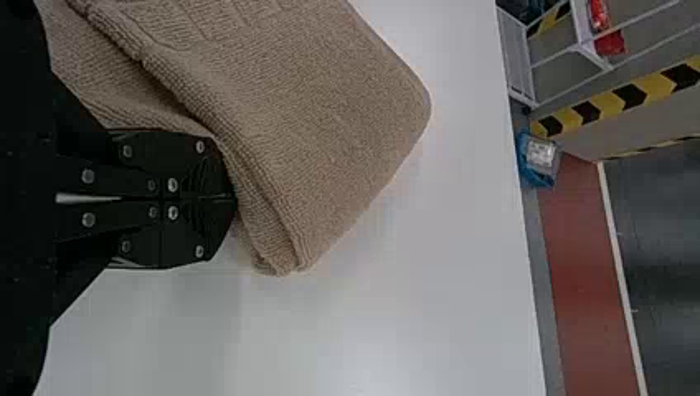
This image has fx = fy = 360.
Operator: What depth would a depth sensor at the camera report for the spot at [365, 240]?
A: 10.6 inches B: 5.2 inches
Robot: A: 10.6 inches
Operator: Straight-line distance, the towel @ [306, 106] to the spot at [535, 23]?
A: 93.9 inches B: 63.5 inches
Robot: A: 93.9 inches
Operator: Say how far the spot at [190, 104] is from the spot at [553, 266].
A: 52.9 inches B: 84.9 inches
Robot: B: 84.9 inches
